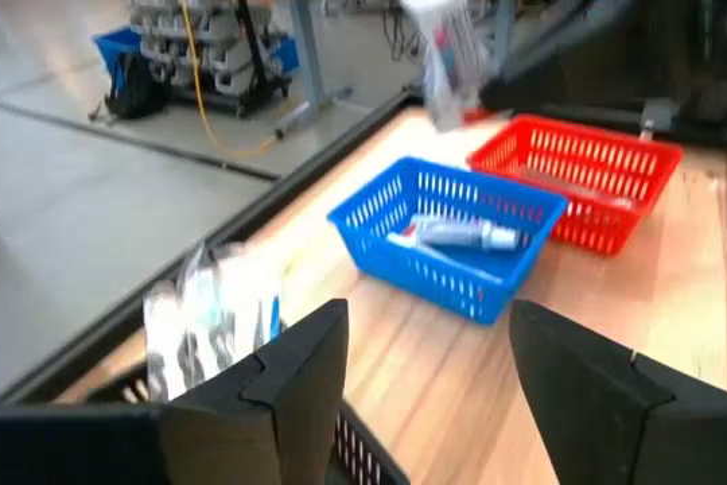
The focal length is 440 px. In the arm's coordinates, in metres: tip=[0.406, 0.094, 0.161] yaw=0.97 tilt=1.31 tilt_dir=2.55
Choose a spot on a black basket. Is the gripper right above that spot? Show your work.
Black basket: at (360, 462)
Where the gripper would land: below the image
Offset right in the image ≈ -0.035 m
Offset up in the image ≈ 0.037 m
Image right, in the arm's axes = (cos(yaw), sin(yaw)) = (cos(0.97), sin(0.97)) = (0.565, 0.825)
Image up, in the arm's axes = (-sin(yaw), cos(yaw)) = (-0.825, 0.565)
Move = offset right × image right + offset up × image up = -0.035 × (0.565, 0.825) + 0.037 × (-0.825, 0.565) = (-0.050, -0.008) m
Target = tip + move = (0.406, 0.094) + (-0.050, -0.008) = (0.356, 0.086) m
Distance to move = √((-0.050)² + (-0.008)²) = 0.051 m
Lined up (within 0.02 m)? 0.051 ≥ 0.02, so no
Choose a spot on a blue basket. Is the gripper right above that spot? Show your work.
Blue basket: at (420, 187)
Where the gripper would land: below the image
Offset right in the image ≈ 0.009 m
Offset up in the image ≈ 0.282 m
Image right, in the arm's axes = (cos(yaw), sin(yaw)) = (cos(0.97), sin(0.97)) = (0.565, 0.825)
Image up, in the arm's axes = (-sin(yaw), cos(yaw)) = (-0.825, 0.565)
Move = offset right × image right + offset up × image up = 0.009 × (0.565, 0.825) + 0.282 × (-0.825, 0.565) = (-0.228, 0.167) m
Target = tip + move = (0.406, 0.094) + (-0.228, 0.167) = (0.178, 0.261) m
Distance to move = √((-0.228)² + 0.167²) = 0.283 m
Lined up (within 0.02 m)? 0.283 ≥ 0.02, so no
